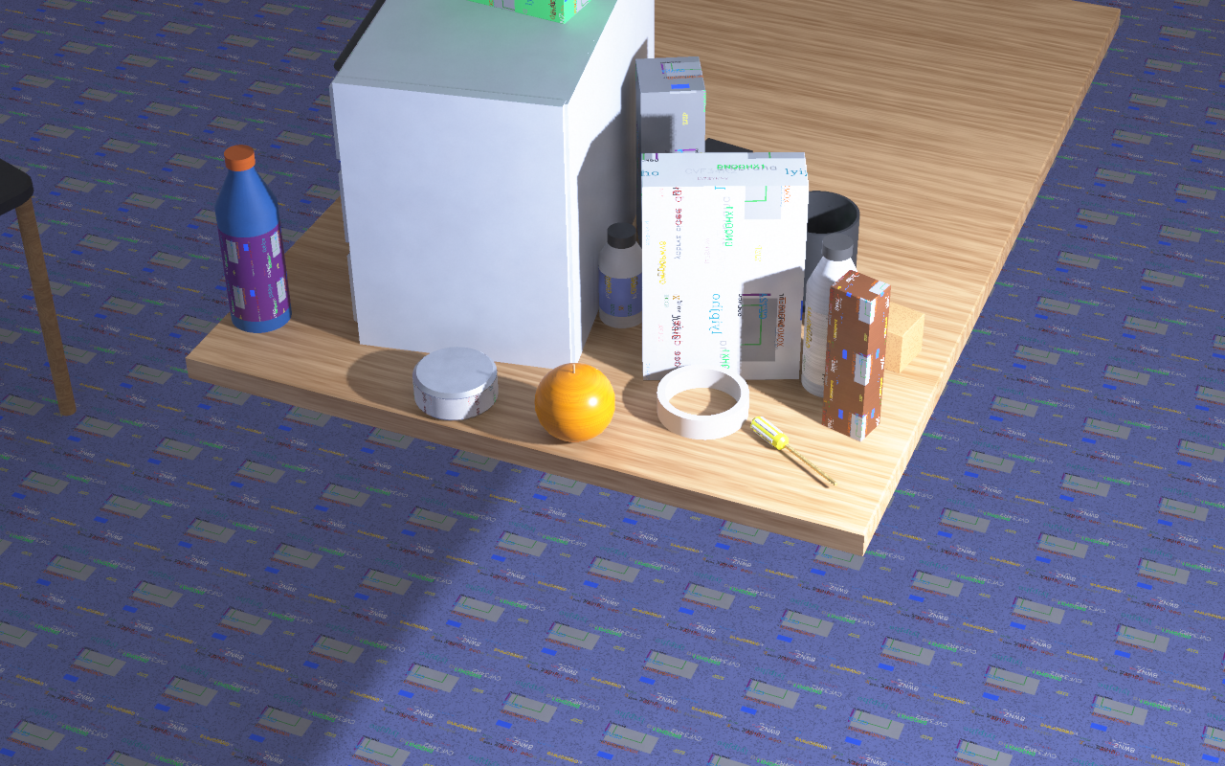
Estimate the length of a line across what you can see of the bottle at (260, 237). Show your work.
Real size ≈ 6.3 cm
Opposite edges: (220, 243), (282, 234)
Size in the image = √((282 − 220)² + (243 − 234)²) = 63 px
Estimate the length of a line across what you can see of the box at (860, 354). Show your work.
Real size ≈ 5.6 cm
Opposite edges: (826, 352), (884, 357)
Size in the image = √((884 − 826)² + (357 − 352)²) = 58 px
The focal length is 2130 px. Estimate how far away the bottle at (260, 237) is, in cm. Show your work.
Depth = focal length × real size / size in the image = 2130 × 6.3 / 63 = 213.0 cm
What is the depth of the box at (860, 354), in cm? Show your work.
Depth = focal length × real size / size in the image = 2130 × 5.6 / 58 = 205.7 cm
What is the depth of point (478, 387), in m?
2.11
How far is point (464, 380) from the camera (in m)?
2.12
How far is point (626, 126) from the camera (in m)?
2.30
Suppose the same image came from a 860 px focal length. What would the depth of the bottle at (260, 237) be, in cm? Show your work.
Depth = focal length × real size / size in the image = 860 × 6.3 / 63 = 86.0 cm
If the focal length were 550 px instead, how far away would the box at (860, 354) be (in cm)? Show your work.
Depth = focal length × real size / size in the image = 550 × 5.6 / 58 = 53.1 cm
